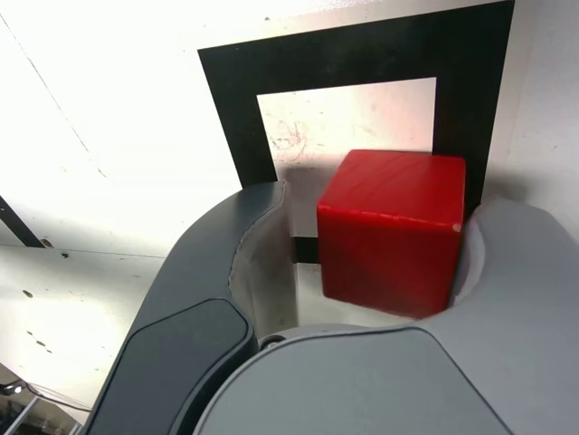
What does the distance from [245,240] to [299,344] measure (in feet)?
0.125

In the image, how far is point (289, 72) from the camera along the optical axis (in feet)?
0.399

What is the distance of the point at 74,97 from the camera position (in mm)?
154

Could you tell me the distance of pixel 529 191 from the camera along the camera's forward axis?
12.5 cm

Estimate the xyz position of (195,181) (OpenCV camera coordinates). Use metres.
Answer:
(-0.043, -0.017, 0.167)

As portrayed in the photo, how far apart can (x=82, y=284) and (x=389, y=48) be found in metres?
0.267

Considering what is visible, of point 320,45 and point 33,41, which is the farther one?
point 33,41

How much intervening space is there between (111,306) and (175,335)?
0.243 m

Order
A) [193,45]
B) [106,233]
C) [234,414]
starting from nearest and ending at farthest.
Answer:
[234,414], [193,45], [106,233]

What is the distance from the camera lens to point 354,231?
0.108 meters

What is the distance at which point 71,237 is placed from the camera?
22.9 centimetres

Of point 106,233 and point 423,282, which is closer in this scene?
point 423,282

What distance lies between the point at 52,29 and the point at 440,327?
0.167m

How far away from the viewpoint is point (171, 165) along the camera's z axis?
0.164 m

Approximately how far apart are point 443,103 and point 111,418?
0.121 metres

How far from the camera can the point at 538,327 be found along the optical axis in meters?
0.062

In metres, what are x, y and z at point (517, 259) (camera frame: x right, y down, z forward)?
(0.051, 0.009, 0.078)

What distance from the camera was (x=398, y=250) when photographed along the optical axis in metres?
0.104

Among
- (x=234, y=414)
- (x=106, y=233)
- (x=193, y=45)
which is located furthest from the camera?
(x=106, y=233)

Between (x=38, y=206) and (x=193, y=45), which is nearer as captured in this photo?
(x=193, y=45)

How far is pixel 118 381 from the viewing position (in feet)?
0.212

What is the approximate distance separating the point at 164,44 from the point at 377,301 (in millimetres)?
119

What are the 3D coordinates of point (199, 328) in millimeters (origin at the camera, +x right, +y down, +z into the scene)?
(-18, 22, 72)
